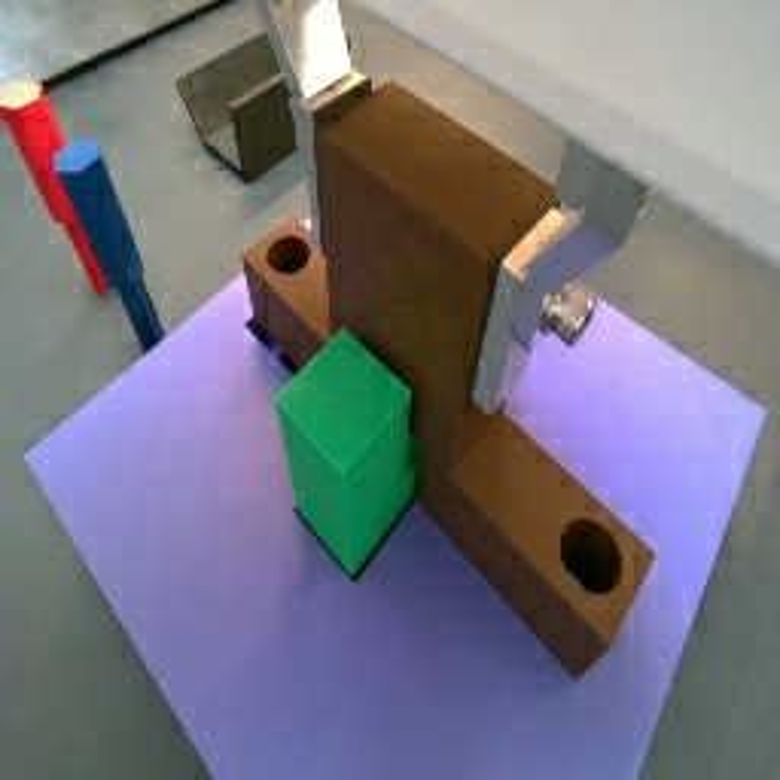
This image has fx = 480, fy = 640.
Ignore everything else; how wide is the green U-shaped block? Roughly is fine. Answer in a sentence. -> My estimate is 61 millimeters.
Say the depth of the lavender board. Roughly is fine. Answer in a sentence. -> It's 175 millimeters away.
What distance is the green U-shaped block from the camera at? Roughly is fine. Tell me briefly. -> Maybe 140 millimeters.
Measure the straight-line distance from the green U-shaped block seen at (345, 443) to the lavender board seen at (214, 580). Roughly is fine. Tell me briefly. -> Just about 74 millimeters.
